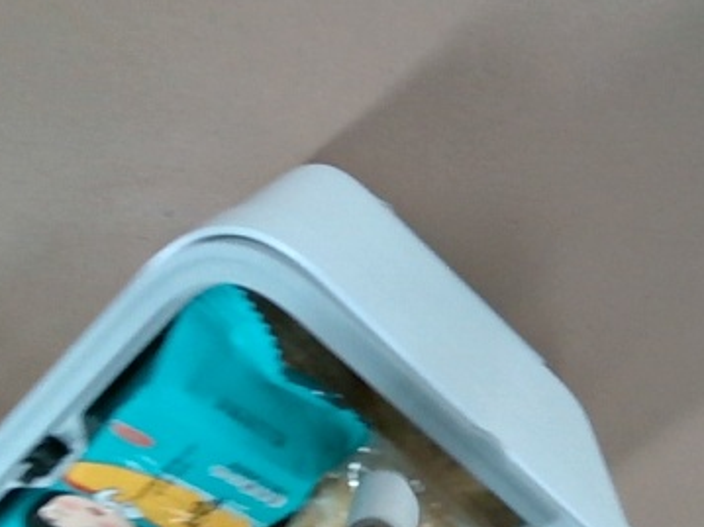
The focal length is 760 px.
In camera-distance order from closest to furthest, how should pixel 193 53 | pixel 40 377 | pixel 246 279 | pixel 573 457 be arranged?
pixel 246 279, pixel 573 457, pixel 193 53, pixel 40 377

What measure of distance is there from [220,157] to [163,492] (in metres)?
0.126

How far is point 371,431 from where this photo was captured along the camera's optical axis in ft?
0.558

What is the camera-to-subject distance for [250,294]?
6.14 inches

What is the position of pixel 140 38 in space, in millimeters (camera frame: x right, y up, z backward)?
(-68, 73, -256)

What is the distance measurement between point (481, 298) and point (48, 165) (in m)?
0.157

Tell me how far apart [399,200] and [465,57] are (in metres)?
0.051

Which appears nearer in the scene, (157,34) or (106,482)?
(106,482)

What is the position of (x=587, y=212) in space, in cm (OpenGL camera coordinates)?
(7.9, 1.7, -25.0)

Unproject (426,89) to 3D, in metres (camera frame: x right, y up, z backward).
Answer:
(0.025, 0.056, -0.247)

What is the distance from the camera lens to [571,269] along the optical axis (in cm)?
25.7

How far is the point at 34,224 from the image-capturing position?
0.922 feet

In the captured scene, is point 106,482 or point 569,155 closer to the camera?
point 106,482

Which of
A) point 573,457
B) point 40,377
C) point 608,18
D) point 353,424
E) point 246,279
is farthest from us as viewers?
point 40,377

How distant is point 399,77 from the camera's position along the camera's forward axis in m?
0.247

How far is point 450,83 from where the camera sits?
245 mm

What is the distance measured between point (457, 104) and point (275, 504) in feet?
0.457

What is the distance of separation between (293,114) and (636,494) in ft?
0.621

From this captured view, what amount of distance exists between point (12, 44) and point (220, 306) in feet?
0.522

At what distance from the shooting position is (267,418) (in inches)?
6.48

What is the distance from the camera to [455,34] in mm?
241

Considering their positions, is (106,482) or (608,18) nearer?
(106,482)

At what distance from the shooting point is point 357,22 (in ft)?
0.802
